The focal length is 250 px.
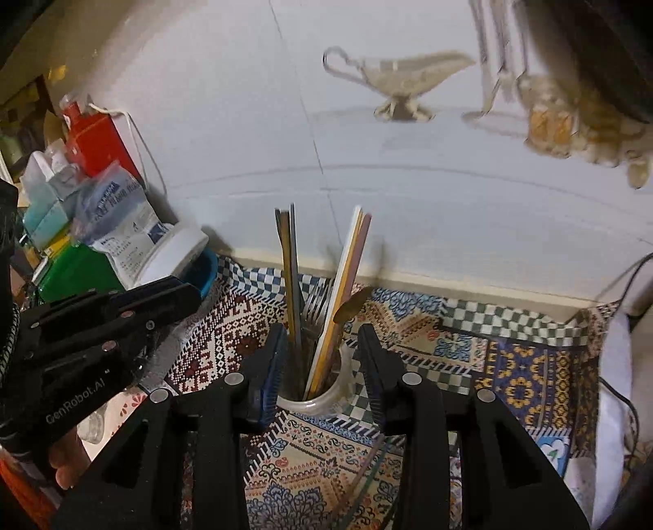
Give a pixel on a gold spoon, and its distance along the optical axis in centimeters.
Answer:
(353, 307), 21.0 centimeters

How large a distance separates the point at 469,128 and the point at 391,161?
3.44 inches

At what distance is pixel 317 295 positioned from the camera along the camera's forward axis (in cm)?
38.7

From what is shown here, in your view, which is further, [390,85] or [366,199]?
[366,199]

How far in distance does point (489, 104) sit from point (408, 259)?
0.217 m

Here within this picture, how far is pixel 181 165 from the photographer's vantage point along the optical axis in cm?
34.4

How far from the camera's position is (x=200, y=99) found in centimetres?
23.8

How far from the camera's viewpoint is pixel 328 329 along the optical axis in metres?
0.230

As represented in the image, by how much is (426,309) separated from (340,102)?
0.271 meters

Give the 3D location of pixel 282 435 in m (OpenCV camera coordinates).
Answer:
(-0.045, 0.203, 0.258)

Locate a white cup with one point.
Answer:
(323, 398)

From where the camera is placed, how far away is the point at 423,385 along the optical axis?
0.073 m

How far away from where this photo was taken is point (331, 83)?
18.5cm

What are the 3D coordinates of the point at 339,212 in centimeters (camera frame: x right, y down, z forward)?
(2.4, -7.0, 30.4)

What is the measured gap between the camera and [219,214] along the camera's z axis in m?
0.404

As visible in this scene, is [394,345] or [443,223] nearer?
[443,223]

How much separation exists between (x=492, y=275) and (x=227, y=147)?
1.251ft

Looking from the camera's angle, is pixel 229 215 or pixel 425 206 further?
pixel 229 215

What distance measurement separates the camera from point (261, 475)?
8.77 inches

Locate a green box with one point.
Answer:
[76,272]
